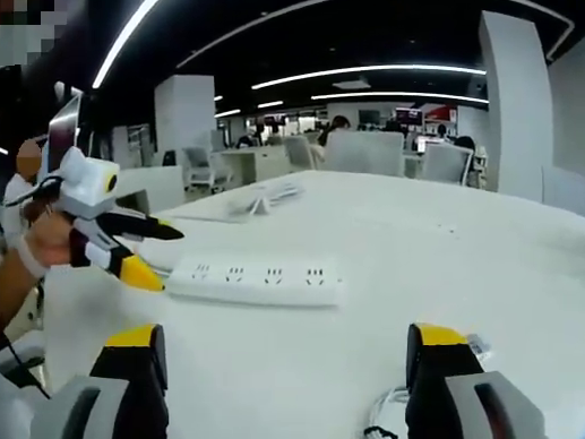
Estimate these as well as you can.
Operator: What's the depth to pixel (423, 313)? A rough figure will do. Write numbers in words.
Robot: Twenty-two centimetres.
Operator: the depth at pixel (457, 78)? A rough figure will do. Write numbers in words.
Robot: Three hundred fifty-two centimetres.
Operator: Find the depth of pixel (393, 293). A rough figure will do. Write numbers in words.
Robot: Twenty-six centimetres.
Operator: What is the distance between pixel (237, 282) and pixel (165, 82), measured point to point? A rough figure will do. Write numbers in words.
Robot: Five hundred forty-five centimetres.
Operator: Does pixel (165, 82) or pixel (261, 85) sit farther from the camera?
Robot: Pixel (261, 85).
